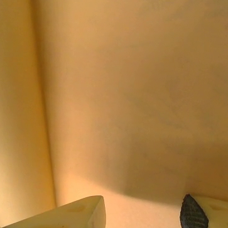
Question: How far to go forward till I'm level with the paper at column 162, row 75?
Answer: 1.1 centimeters.

